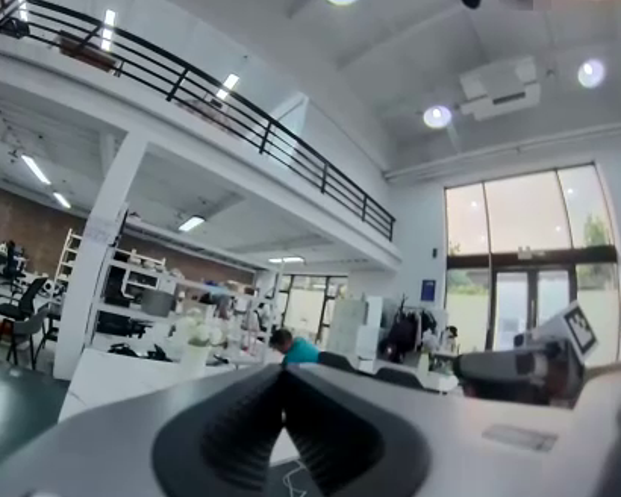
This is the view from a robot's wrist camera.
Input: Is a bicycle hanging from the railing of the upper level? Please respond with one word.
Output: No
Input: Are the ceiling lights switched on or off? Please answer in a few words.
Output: Switched on
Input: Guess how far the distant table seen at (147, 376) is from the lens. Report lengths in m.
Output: 0.66
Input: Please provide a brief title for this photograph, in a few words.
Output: Bright workspace beneath a mezzanine
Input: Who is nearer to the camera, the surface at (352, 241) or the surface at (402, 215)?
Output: surface at (352, 241)
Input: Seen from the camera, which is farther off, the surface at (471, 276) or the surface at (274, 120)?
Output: surface at (471, 276)
